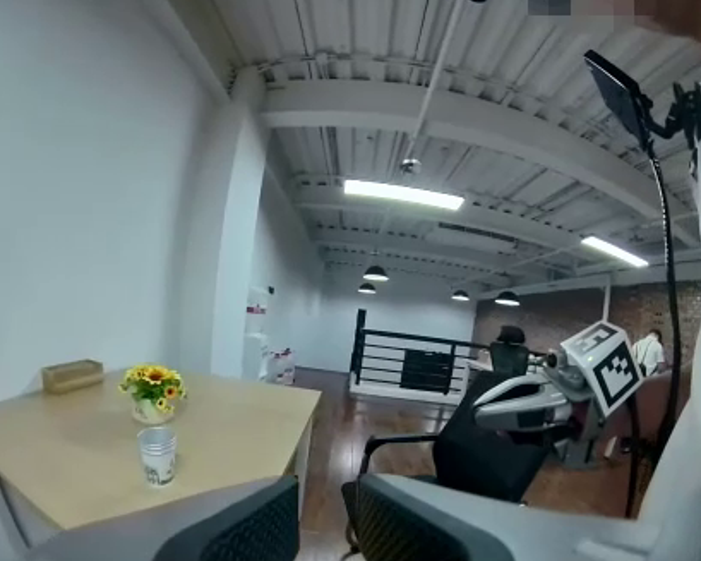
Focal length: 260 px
Is the surface at <460, 184> nearer to the point the photo was taken from than the surface at <494, 273>? Return a boolean. -> true
Is the surface at <239, 366> nearer to the point the photo was taken from than the surface at <525, 189>? Return a boolean. -> true
Is the surface at <280, 162> nearer to the point the photo was taken from than the surface at <288, 302>? Return a boolean. -> true
